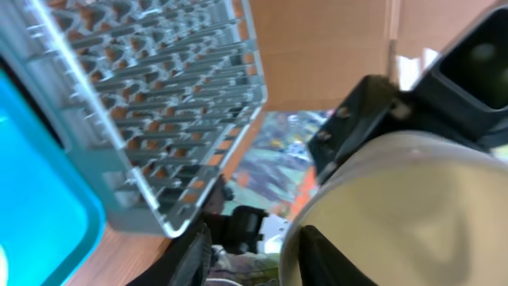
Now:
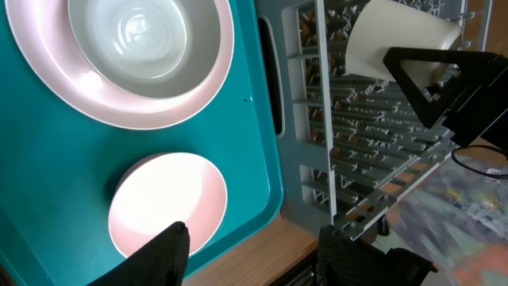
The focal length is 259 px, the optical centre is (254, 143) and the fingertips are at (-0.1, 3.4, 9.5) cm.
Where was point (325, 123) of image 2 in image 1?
[104, 123]
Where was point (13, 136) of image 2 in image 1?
out of view
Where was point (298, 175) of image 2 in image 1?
[106, 184]
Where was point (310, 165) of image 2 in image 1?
[113, 170]
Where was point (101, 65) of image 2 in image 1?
out of view
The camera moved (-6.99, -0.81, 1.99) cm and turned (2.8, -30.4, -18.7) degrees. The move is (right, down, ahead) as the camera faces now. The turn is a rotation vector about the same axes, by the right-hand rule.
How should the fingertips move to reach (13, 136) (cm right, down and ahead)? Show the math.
Match in image 1: out of view, so can't triangulate
Depth by eye ≈ 21.2 cm
Right of the camera ≈ -20.1 cm
Down from the camera ≈ -0.6 cm
From the fingertips = (right, down, depth) - fingertips = (-20.1, -0.6, 21.2) - (-0.1, 3.4, 9.5) = (-20.0, -4.0, 11.7) cm
Would closing now pinch that exact spot? no
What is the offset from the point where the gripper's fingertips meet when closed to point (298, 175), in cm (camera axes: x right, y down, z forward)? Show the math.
Match in image 1: (106, 184)
Lens distortion: small
With the camera's turn undone = (106, 184) rotated by (-2.8, 30.4, 18.7) degrees = (248, 168)
Shift in x = 248 - 298 = -50 px
Pixels from centre = 248 - 254 = -6 px
Depth = (focal length * move right - pixels from centre * move ahead) / shift = (259 * (-6.99) - (-6) * 1.99) / (-50) = (-1810.41 - (-11.94)) / (-50) = -1798.47 / (-50) = 36.0 cm
Right of the camera = (x - centre x) * depth / focal length = (298 - 254) * 36.0 / 259 = 6.1 cm
Down from the camera = (y - centre y) * depth / focal length = (175 - 143) * 36.0 / 259 = 4.4 cm
From the fingertips = (right, down, depth) - fingertips = (6.1, 4.4, 36.0) - (-0.1, 3.4, 9.5) = (6.2, 1.0, 26.5) cm
Would closing now pinch that exact spot? no
